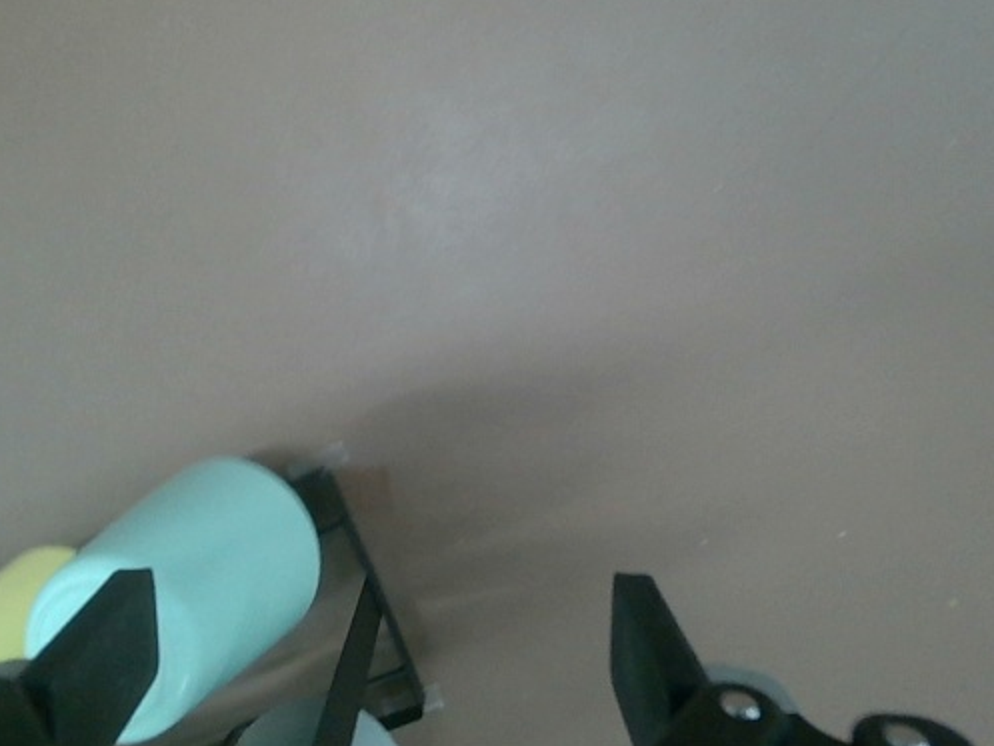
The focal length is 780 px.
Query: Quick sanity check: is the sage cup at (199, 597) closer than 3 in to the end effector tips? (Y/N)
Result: N.
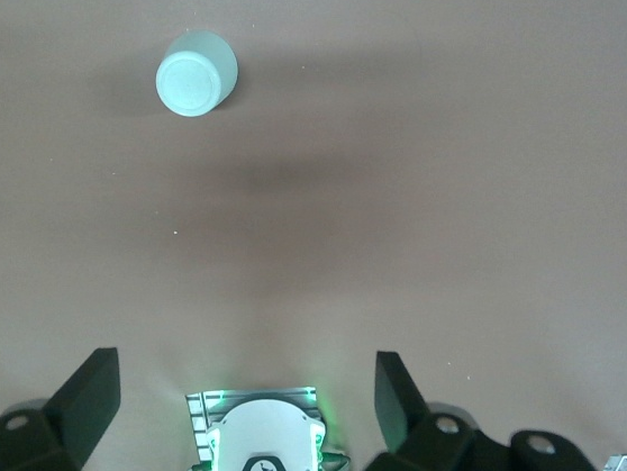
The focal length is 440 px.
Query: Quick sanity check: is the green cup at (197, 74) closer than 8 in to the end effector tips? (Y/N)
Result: N.
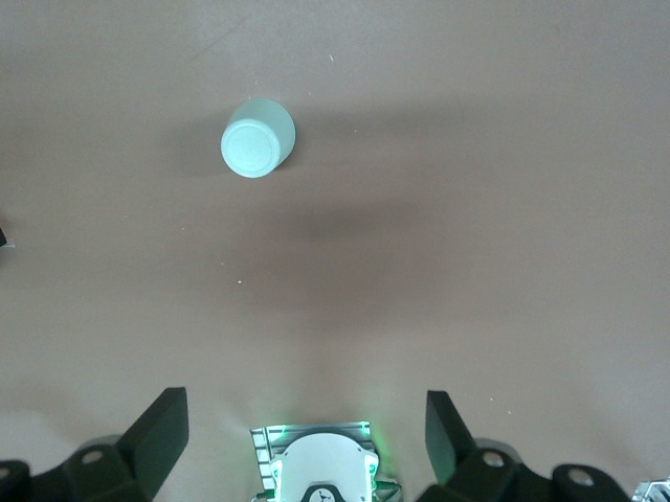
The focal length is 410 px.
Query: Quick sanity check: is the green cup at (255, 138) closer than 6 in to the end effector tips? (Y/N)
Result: N.
